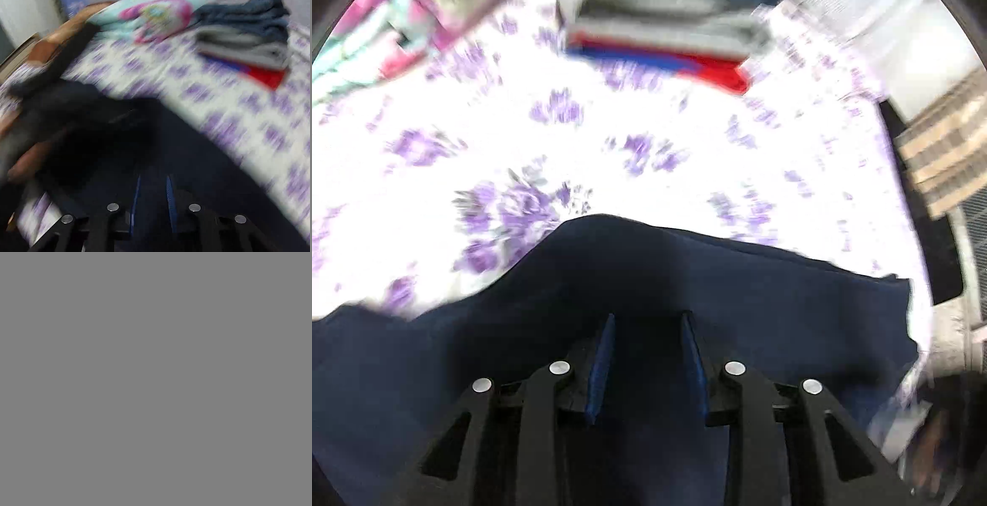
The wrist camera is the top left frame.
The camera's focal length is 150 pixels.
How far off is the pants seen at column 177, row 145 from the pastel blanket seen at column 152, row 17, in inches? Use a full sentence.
Measured point to point, the pastel blanket seen at column 152, row 17 and the pants seen at column 177, row 145 are 13.1 inches apart.
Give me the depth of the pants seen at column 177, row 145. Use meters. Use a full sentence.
The pants seen at column 177, row 145 has a depth from the camera of 0.200 meters.
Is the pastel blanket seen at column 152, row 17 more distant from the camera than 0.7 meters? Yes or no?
no
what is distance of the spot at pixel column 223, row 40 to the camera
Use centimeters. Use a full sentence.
The camera is separated from the spot at pixel column 223, row 40 by 25.8 centimeters.
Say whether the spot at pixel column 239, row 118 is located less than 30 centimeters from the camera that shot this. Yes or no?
yes
